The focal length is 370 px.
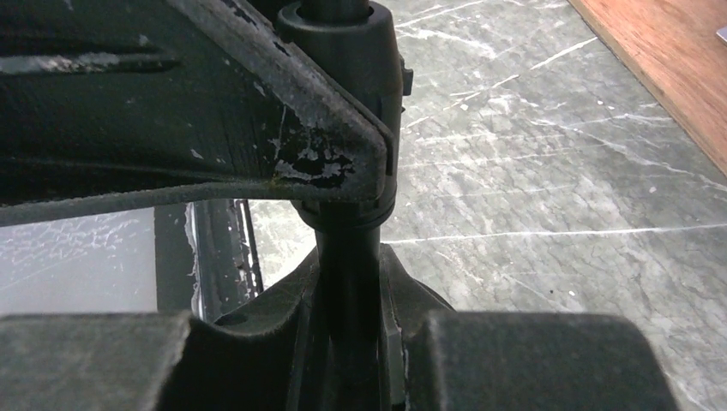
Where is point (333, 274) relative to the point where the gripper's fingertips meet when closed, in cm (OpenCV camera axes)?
(-0.5, 0.1, -4.4)

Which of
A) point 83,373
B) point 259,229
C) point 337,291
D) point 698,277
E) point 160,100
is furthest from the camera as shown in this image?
point 259,229

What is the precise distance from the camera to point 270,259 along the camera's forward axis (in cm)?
37.6

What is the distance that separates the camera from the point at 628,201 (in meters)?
0.30

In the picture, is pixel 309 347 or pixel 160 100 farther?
pixel 309 347

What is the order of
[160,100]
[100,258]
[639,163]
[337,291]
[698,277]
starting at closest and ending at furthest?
[160,100]
[337,291]
[698,277]
[639,163]
[100,258]

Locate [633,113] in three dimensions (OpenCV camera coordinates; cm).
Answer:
(23.2, -8.0, 32.5)

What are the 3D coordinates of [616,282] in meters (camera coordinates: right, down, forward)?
(0.185, 0.059, 0.276)

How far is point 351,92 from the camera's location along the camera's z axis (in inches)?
2.77

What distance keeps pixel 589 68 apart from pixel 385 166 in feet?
1.20

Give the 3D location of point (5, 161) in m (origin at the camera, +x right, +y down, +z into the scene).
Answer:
(-0.064, -0.007, 0.065)

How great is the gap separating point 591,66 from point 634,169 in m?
0.12

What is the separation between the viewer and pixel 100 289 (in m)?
0.43

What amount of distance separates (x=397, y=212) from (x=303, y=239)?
0.10 metres

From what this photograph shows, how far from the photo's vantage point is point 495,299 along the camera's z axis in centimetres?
29.7

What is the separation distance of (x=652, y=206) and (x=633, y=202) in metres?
0.01

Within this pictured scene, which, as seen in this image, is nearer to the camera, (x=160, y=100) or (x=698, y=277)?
(x=160, y=100)

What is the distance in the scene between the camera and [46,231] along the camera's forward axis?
19.60 inches

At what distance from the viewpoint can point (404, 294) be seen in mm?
89

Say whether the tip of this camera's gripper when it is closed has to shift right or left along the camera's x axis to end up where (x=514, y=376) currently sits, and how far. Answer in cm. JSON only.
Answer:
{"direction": "right", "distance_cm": 1.7}

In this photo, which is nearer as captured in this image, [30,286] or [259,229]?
[259,229]

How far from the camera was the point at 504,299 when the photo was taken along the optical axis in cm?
29.5

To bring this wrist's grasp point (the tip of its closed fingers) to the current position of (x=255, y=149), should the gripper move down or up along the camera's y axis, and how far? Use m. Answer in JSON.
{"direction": "up", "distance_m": 0.029}

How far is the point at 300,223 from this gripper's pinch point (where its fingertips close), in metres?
0.24

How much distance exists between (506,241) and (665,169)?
13.9cm

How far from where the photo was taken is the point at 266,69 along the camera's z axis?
0.198 feet

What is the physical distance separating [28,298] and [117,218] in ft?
0.47
